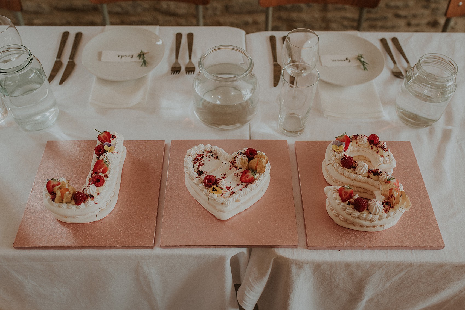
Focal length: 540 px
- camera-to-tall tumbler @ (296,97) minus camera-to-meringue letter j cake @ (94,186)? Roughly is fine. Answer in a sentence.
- Compared with the meringue letter j cake @ (94,186), the tall tumbler @ (296,97) is farther from the lens by 0.2 metres.
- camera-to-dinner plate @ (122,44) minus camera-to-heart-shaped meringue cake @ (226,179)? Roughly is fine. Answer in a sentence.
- Compared with the heart-shaped meringue cake @ (226,179), the dinner plate @ (122,44) is farther from the lens by 0.3 metres.
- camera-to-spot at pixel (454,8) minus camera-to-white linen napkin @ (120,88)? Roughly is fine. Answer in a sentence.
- Compared with the white linen napkin @ (120,88), the spot at pixel (454,8) is farther from the lens by 0.3 metres.
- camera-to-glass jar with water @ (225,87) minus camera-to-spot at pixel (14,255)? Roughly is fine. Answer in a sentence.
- Compared with the spot at pixel (14,255), the glass jar with water @ (225,87) is farther from the lens by 0.2 metres.
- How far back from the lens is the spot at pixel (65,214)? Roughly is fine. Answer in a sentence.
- The picture puts the spot at pixel (65,214) at a depth of 1.2 metres.
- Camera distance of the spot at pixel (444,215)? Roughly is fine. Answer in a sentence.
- The distance between the lens and the spot at pixel (444,215) is 1.2 metres.
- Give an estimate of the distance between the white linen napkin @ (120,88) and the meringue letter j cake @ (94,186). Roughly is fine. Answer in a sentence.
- The distance separating the white linen napkin @ (120,88) and the meringue letter j cake @ (94,186) is roughly 0.4 metres.
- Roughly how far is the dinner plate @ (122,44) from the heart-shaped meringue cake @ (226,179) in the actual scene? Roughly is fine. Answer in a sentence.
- distance from the dinner plate @ (122,44) to the heart-shaped meringue cake @ (226,179) is roughly 0.6 metres
